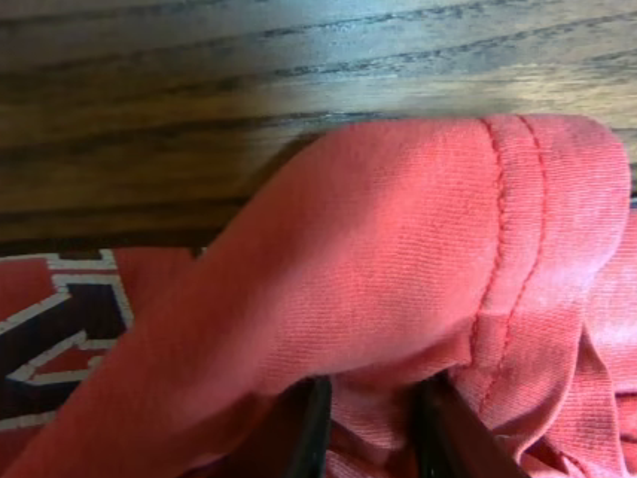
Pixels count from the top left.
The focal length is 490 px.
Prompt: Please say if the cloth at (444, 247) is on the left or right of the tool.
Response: right

